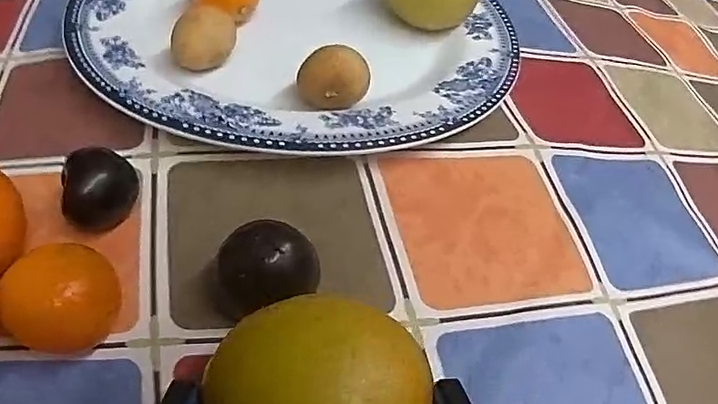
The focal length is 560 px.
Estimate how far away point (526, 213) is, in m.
0.198
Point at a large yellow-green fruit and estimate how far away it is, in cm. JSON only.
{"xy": [318, 389], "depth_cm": 9.9}
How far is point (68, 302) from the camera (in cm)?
13.2
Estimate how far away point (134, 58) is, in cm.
21.8
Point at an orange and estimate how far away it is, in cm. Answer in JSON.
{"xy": [60, 299], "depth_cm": 13.1}
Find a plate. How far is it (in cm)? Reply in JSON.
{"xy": [435, 85], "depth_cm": 22.5}
